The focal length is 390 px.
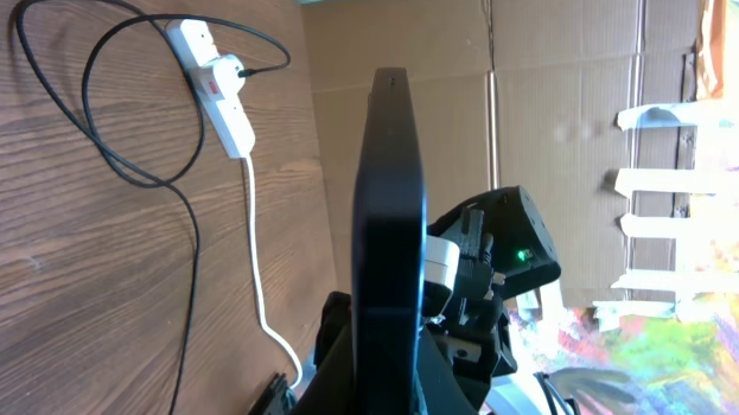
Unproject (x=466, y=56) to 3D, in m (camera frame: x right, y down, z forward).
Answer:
(0.225, -0.350, 0.889)

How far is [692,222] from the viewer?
0.882 m

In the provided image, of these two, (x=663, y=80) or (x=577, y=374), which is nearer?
(x=663, y=80)

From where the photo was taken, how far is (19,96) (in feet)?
1.043

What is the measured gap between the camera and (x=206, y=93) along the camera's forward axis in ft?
1.707

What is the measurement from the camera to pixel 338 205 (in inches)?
41.45

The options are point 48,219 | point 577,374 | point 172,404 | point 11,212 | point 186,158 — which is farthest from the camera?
point 577,374

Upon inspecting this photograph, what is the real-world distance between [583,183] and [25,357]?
1005 millimetres

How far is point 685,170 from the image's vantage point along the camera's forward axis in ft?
2.818

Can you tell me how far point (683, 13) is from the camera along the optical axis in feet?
2.595

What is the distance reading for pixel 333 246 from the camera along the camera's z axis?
1.085m

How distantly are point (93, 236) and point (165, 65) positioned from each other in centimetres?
23.6

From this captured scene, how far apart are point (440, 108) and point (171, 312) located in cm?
71.9

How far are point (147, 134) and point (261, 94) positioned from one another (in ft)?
0.994

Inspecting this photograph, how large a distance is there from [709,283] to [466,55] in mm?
793

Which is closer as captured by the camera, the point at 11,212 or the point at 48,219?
the point at 11,212

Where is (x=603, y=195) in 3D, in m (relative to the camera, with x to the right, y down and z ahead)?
(0.553, -0.030, 0.907)

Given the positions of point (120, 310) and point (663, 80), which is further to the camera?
point (663, 80)

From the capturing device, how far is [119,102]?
1.352ft

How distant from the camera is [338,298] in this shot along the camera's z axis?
23.2 cm

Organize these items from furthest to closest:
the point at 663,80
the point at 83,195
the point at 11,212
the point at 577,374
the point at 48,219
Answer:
1. the point at 577,374
2. the point at 663,80
3. the point at 83,195
4. the point at 48,219
5. the point at 11,212

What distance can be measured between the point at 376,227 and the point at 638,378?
1.268 metres

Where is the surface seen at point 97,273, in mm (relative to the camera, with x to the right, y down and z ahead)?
(-269, 65, 377)
